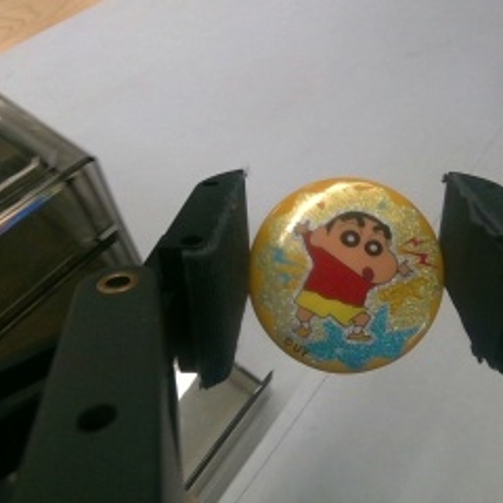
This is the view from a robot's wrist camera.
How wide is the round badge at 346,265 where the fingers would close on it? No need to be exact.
around 0.04 metres
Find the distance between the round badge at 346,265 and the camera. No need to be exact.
around 0.09 metres
